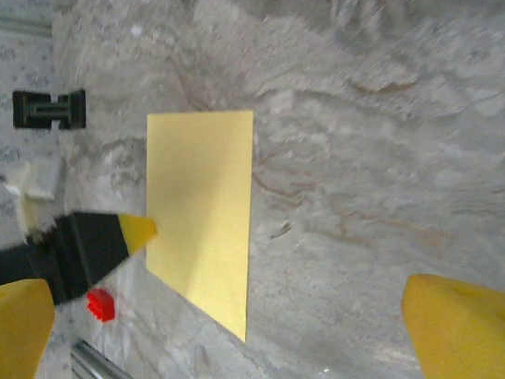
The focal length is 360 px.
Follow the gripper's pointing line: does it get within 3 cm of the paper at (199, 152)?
No
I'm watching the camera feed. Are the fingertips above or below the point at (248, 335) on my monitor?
Above
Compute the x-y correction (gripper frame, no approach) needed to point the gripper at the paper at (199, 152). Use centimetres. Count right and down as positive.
[-2.4, 7.0]
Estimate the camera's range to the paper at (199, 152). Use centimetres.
34.3
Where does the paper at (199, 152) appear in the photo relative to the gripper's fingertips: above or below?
Above
